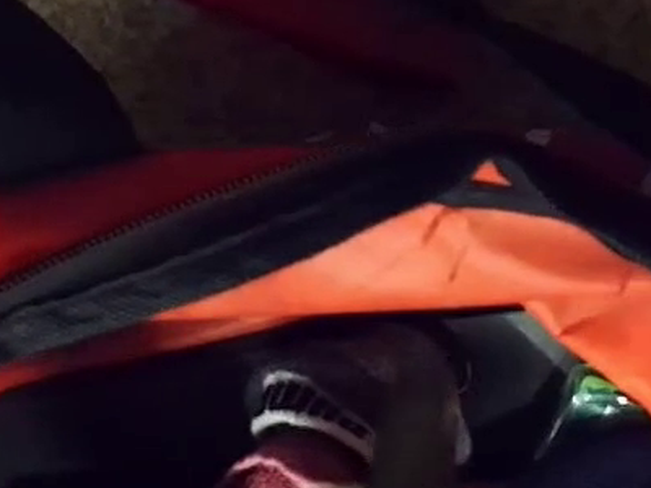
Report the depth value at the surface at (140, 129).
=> 39.2 centimeters.
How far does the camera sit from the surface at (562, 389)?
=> 35.9 centimeters.
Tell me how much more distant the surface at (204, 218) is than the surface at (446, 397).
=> 11.1 centimeters.
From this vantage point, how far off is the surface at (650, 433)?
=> 32.0 centimeters.
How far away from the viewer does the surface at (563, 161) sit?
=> 25.0 centimeters.
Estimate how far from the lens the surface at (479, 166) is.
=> 24.9 centimeters.
